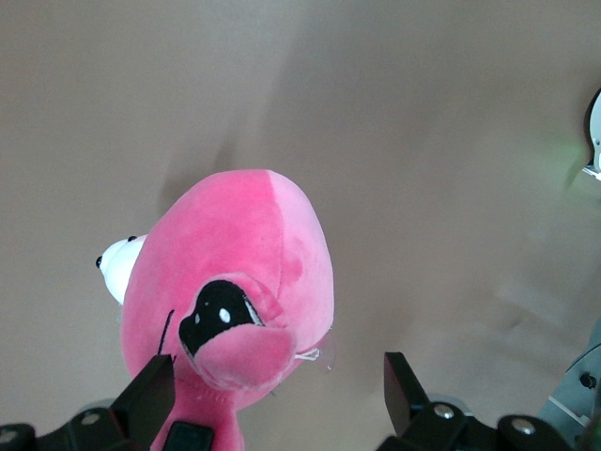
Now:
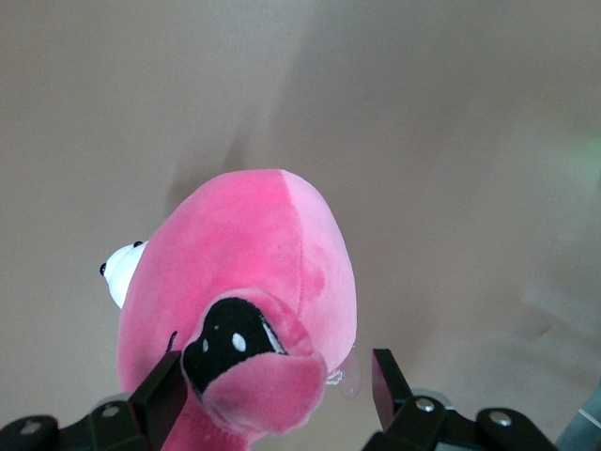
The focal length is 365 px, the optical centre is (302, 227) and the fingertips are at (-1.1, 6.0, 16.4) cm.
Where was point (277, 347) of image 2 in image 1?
[256, 320]
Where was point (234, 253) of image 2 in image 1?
[223, 243]
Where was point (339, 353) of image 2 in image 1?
[315, 332]
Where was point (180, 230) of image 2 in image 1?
[177, 223]
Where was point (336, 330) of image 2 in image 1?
[312, 312]
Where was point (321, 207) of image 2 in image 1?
[303, 204]
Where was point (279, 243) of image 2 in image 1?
[262, 236]
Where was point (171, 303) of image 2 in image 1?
[169, 286]
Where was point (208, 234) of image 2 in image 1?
[202, 227]
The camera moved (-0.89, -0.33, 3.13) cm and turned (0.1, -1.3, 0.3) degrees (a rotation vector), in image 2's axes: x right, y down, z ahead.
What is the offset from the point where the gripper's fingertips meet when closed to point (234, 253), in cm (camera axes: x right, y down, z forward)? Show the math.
In image 1: (223, 243)
Lens distortion: small
Corrected for the turn = (223, 243) rotated by (-0.1, 1.3, -0.3) degrees = (232, 244)
Parallax in y = 244 - 253 = -9 px, too small to triangulate
Estimated depth: about 15.1 cm
Right of the camera = (x - centre x) * depth / focal length = (234 - 302) * 15.1 / 365 = -2.8 cm
Down from the camera = (y - centre y) * depth / focal length = (253 - 227) * 15.1 / 365 = 1.1 cm
Offset = (right, down, depth) - fingertips = (-2.8, 1.1, 15.1) - (-1.1, 6.0, 16.4) = (-1.7, -4.9, -1.3) cm
Would the fingertips close on that exact spot? no
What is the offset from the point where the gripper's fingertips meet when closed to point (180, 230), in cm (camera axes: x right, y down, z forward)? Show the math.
In image 1: (177, 223)
Lens distortion: small
Corrected for the turn = (177, 223) rotated by (-0.1, 1.3, -0.3) degrees = (186, 224)
Parallax in x = 186 - 180 = 6 px, too small to triangulate
Estimated depth: about 17.0 cm
Right of the camera = (x - centre x) * depth / focal length = (180 - 302) * 17.0 / 365 = -5.7 cm
Down from the camera = (y - centre y) * depth / focal length = (230 - 227) * 17.0 / 365 = 0.1 cm
Offset = (right, down, depth) - fingertips = (-5.7, 0.1, 17.0) - (-1.1, 6.0, 16.4) = (-4.6, -5.9, 0.6) cm
Would the fingertips close on that exact spot? no
